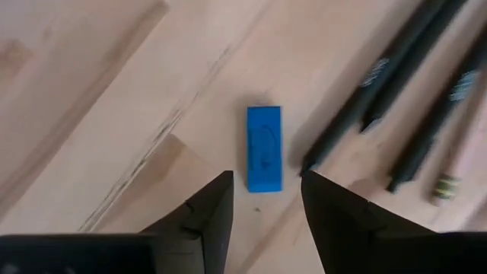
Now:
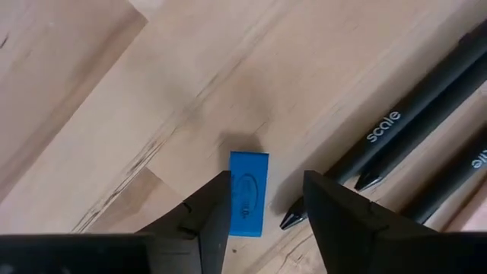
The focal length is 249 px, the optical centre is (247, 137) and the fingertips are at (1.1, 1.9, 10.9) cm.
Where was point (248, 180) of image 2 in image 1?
[265, 132]
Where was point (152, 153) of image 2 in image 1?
[176, 119]
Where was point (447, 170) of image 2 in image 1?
[435, 107]
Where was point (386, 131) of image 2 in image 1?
[378, 76]
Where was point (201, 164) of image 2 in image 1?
[221, 123]
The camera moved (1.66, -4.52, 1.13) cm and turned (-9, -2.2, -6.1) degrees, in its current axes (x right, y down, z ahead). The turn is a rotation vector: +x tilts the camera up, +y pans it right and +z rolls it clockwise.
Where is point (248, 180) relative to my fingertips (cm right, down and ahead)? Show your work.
In image 1: (265, 132)
Lens distortion: small
With the camera's turn undone = (265, 132) rotated by (9, 2.2, 6.1) degrees = (278, 95)
Shift in y = 95 − 180 = -85 px
Pixels from centre = 95 − 137 = -42 px
Depth = (focal length × move down − pixels from centre × move ahead) ÷ shift = (249 × (-4.52) − (-42) × 1.13) ÷ (-85) = (-1125.48 − (-47.46)) ÷ (-85) = -1078.02 ÷ (-85) = 12.7 cm
Right of the camera = (x − centre x) × depth ÷ focal length = (248 − 247) × 12.7 ÷ 249 = 0.1 cm
Down from the camera = (y − centre y) × depth ÷ focal length = (180 − 137) × 12.7 ÷ 249 = 2.2 cm
From the fingertips = (right, down, depth) − fingertips = (0.1, 2.2, 12.7) − (1.1, 1.9, 10.9) = (-1.0, 0.3, 1.8) cm
Would the fingertips close on that exact spot? no
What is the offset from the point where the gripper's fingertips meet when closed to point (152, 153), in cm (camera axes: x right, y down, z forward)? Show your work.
In image 1: (176, 119)
Lens distortion: small
With the camera's turn undone = (176, 119) rotated by (9, 2.2, 6.1) degrees = (189, 72)
Shift in y = 72 − 153 = -81 px
Pixels from centre = 72 − 137 = -65 px
Depth = (focal length × move down − pixels from centre × move ahead) ÷ shift = (249 × (-4.52) − (-65) × 1.13) ÷ (-81) = (-1125.48 − (-73.45)) ÷ (-81) = -1052.03 ÷ (-81) = 13.0 cm
Right of the camera = (x − centre x) × depth ÷ focal length = (152 − 247) × 13.0 ÷ 249 = -5.0 cm
Down from the camera = (y − centre y) × depth ÷ focal length = (153 − 137) × 13.0 ÷ 249 = 0.8 cm
From the fingertips = (right, down, depth) − fingertips = (-5.0, 0.8, 13.0) − (1.1, 1.9, 10.9) = (-6.1, -1.1, 2.1) cm
Would the fingertips close on that exact spot? no
